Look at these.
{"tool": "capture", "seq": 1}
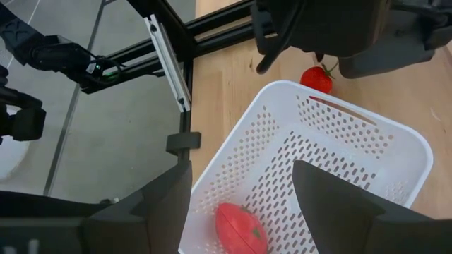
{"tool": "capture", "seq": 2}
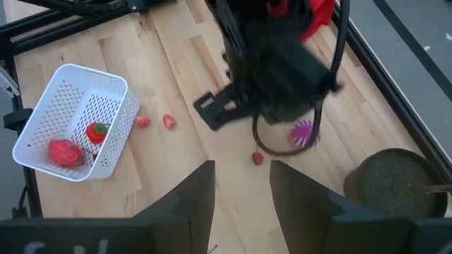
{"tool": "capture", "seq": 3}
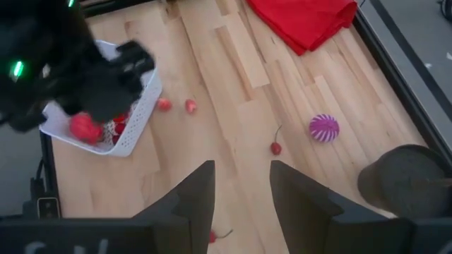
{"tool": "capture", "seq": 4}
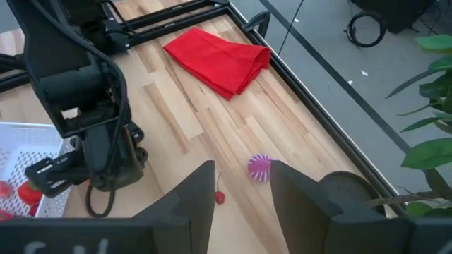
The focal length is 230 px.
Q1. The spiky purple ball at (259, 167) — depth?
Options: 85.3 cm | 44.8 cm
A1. 44.8 cm

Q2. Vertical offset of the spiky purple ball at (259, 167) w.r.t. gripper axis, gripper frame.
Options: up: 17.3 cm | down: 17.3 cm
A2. down: 17.3 cm

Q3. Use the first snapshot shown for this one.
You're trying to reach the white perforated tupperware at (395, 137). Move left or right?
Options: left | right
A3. right

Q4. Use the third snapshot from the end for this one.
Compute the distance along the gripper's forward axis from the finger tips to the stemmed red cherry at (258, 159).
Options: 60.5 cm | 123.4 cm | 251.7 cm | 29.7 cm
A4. 29.7 cm

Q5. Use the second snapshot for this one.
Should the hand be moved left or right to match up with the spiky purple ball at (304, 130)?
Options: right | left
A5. right

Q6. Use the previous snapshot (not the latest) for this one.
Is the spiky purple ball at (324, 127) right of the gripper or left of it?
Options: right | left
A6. right

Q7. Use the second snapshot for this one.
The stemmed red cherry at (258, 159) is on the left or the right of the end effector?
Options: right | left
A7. right

